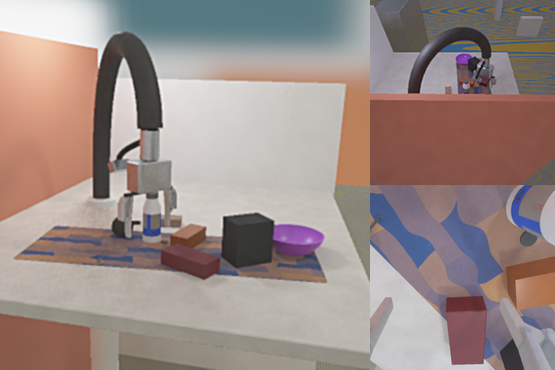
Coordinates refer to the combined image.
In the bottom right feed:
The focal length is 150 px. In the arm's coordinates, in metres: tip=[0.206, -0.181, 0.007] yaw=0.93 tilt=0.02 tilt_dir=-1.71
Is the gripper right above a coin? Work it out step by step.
Coin: pixel (528, 239)
Where the gripper would land: (447, 272)
Offset right in the picture ≈ 0.090 m
Offset up in the picture ≈ 0.046 m
Picture right, in the arm's axes = (cos(yaw), sin(yaw)) = (cos(0.93), sin(0.93)) = (0.598, 0.802)
Picture up, in the arm's axes = (-sin(yaw), cos(yaw)) = (-0.802, 0.598)
Move = offset right · picture right + offset up · picture up = 0.090 · (0.598, 0.802) + 0.046 · (-0.802, 0.598) = (0.017, 0.100) m
New position = tip + move = (0.206, -0.181) + (0.017, 0.100) = (0.223, -0.081) m
Distance to move = √(0.017² + 0.100²) = 0.101 m
Lined up (within 0.02 m)? 0.101 ≥ 0.02, so no
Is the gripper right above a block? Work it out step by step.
Block: pixel (466, 329)
Where the gripper would land: (447, 272)
Offset right in the picture ≈ 0.026 m
Offset up in the picture ≈ -0.069 m
Picture right, in the arm's axes = (cos(yaw), sin(yaw)) = (cos(0.93), sin(0.93)) = (0.598, 0.802)
Picture up, in the arm's axes = (-sin(yaw), cos(yaw)) = (-0.802, 0.598)
Move = offset right · picture right + offset up · picture up = 0.026 · (0.598, 0.802) + (-0.069) · (-0.802, 0.598) = (0.071, -0.020) m
New position = tip + move = (0.206, -0.181) + (0.071, -0.020) = (0.277, -0.201) m
Distance to move = √(0.071² + (-0.020)²) = 0.074 m
Lined up (within 0.02 m)? 0.074 ≥ 0.02, so no
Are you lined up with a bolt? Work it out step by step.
Bolt: pixel (371, 226)
Where the gripper would land: (447, 272)
Offset right in the picture ≈ -0.084 m
Offset up in the picture ≈ 0.058 m
Picture right, in the arm's axes = (cos(yaw), sin(yaw)) = (cos(0.93), sin(0.93)) = (0.598, 0.802)
Picture up, in the arm's axes = (-sin(yaw), cos(yaw)) = (-0.802, 0.598)
Move = offset right · picture right + offset up · picture up = -0.084 · (0.598, 0.802) + 0.058 · (-0.802, 0.598) = (-0.097, -0.033) m
New position = tip + move = (0.206, -0.181) + (-0.097, -0.033) = (0.109, -0.214) m
Distance to move = √((-0.097)² + (-0.033)²) = 0.102 m
Lined up (within 0.02 m)? 0.102 ≥ 0.02, so no
